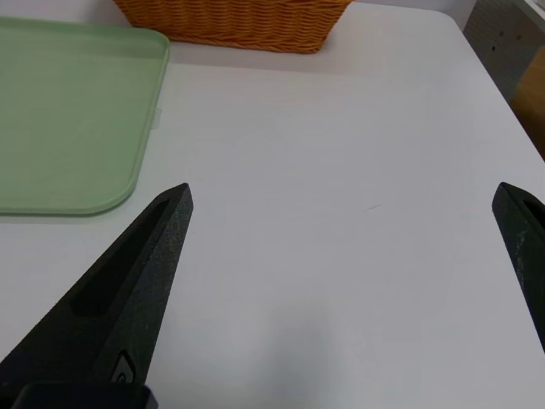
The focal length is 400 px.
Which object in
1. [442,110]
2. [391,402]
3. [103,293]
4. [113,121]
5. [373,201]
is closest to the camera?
[103,293]

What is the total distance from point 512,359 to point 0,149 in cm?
42.7

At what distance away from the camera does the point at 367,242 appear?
309 mm

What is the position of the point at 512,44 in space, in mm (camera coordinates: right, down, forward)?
(557, -371, 875)

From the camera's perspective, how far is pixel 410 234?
31.7cm

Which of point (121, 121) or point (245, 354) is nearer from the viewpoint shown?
point (245, 354)

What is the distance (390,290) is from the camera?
28.3 centimetres

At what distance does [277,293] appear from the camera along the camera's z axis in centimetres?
27.8

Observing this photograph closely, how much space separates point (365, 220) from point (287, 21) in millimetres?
253

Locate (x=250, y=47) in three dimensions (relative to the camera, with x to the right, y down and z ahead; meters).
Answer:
(-0.025, -0.187, 0.479)

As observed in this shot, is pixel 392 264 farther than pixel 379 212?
No

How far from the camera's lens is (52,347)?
0.068 metres

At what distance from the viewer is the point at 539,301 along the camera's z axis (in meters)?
0.088

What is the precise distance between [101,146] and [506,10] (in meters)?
0.914

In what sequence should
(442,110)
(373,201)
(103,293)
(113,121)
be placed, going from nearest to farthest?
(103,293)
(373,201)
(113,121)
(442,110)

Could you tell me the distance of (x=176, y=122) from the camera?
387 millimetres

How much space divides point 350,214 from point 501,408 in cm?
17.2

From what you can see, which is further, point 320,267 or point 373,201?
point 373,201

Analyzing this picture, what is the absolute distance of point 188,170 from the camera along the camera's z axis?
348 mm

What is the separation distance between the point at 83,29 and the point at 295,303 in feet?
1.308

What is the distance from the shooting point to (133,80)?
0.421 meters

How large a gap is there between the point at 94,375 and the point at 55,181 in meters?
0.304

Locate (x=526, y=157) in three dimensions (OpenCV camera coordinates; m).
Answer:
(0.263, -0.049, 0.388)
